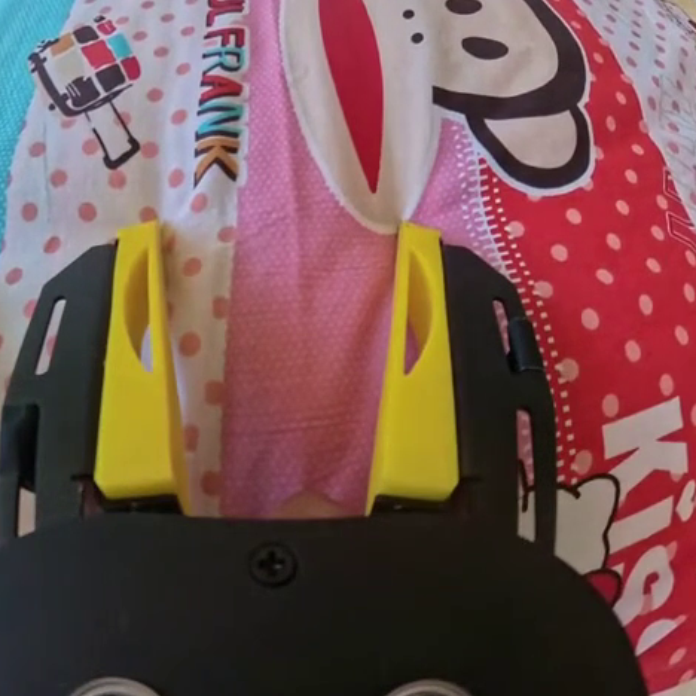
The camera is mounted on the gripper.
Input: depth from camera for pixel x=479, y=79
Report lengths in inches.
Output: I'd say 6.7 in.
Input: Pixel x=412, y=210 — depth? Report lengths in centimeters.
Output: About 15.1 cm from the camera.
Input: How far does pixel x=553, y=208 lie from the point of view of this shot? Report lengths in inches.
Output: Roughly 6.2 in.
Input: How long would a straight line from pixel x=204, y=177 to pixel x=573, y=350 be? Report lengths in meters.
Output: Just about 0.153 m.
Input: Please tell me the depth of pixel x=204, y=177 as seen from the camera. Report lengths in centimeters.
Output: 14.6 cm, roughly.
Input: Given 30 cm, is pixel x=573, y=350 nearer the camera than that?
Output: Yes
